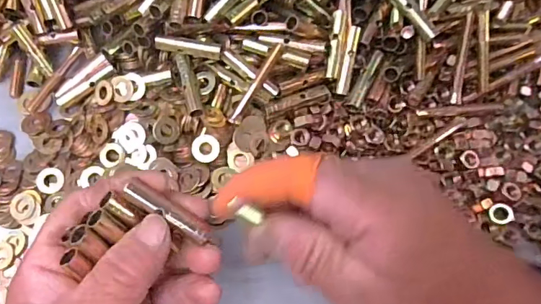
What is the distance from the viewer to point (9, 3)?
291mm

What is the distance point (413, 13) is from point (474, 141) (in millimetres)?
89

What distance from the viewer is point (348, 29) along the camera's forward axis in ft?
0.997

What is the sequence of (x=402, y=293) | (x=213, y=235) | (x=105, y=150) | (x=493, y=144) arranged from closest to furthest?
1. (x=402, y=293)
2. (x=213, y=235)
3. (x=105, y=150)
4. (x=493, y=144)

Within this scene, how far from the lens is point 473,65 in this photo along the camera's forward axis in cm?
32.3

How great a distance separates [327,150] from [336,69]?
0.171 feet

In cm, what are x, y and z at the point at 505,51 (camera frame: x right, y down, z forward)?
(14.8, -6.5, 32.6)

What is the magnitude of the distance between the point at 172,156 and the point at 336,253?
13.0 cm

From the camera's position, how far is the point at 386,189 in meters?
0.191

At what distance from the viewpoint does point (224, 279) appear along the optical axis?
0.895 ft

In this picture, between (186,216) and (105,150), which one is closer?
(186,216)

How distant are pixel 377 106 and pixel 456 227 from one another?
4.43 inches

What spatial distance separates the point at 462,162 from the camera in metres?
0.309

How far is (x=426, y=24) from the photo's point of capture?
0.302 metres

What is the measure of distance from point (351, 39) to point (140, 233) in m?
0.185

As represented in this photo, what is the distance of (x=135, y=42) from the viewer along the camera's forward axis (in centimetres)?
29.5

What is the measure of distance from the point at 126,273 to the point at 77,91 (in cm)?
15.9

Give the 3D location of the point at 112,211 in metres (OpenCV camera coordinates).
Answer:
(-0.070, 0.026, 0.198)

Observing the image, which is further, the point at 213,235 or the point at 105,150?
the point at 105,150

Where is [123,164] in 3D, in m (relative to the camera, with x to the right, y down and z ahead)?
(-0.092, 0.008, 0.282)

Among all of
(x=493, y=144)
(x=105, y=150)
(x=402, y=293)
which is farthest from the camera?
(x=493, y=144)

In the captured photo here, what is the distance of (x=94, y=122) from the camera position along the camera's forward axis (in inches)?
11.34
